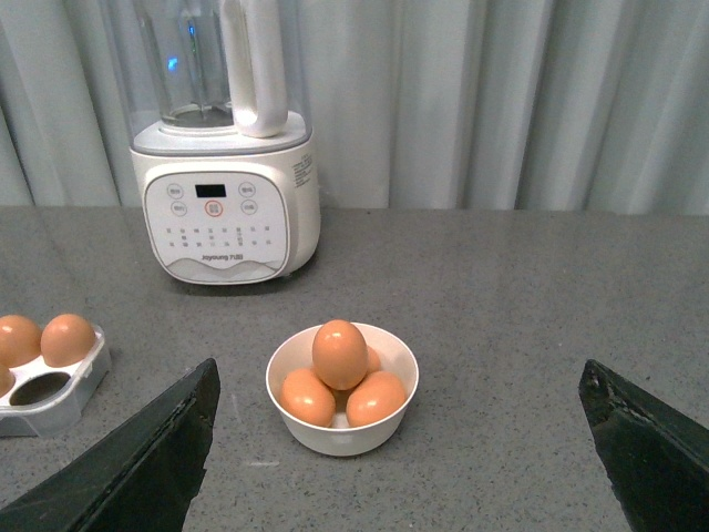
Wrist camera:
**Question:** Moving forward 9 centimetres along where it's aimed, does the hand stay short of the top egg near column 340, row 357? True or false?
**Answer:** True.

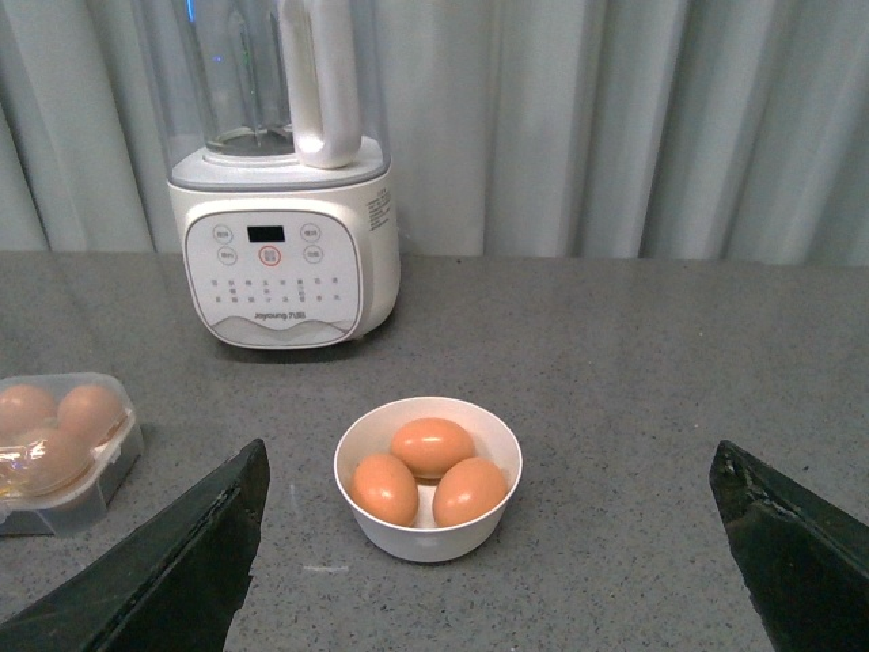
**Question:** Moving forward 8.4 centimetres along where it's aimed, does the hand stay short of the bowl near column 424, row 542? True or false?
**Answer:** True.

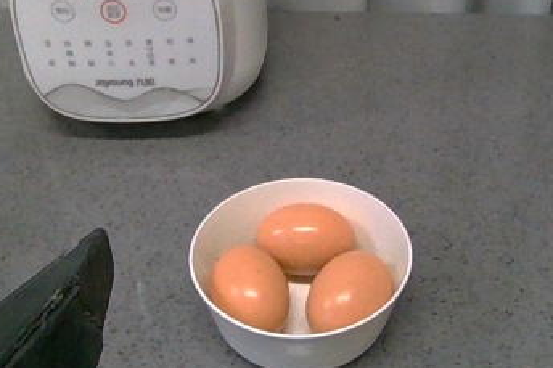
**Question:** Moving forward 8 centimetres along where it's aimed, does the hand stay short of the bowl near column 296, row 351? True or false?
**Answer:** True.

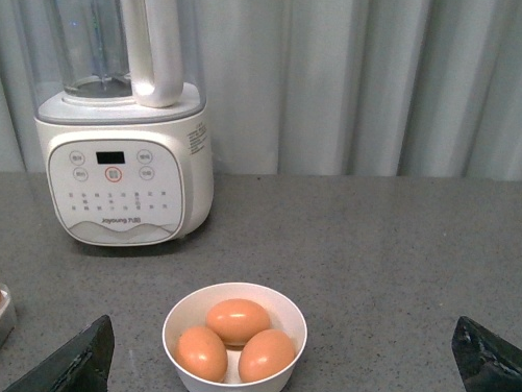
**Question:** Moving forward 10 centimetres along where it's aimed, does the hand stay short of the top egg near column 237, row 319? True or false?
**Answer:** True.

